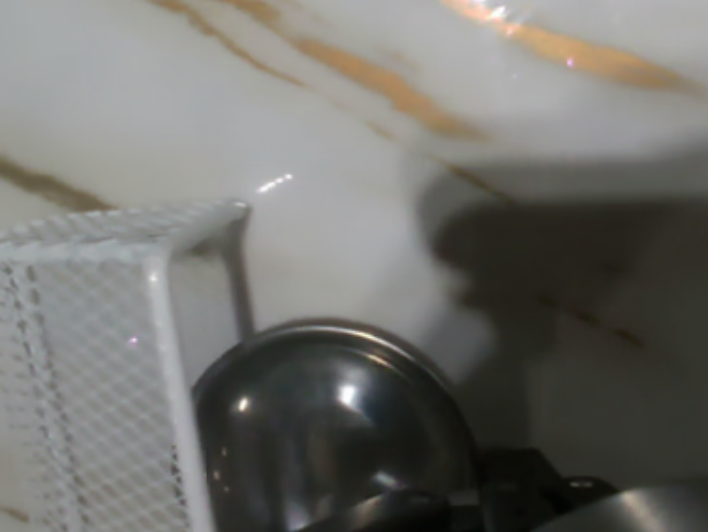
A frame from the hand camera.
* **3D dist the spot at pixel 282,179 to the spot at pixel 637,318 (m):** 0.094
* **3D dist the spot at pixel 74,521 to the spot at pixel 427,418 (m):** 0.109
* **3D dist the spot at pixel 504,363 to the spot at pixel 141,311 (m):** 0.095
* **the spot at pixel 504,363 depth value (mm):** 214
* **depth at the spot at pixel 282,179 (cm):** 21.2
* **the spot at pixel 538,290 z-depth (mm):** 209
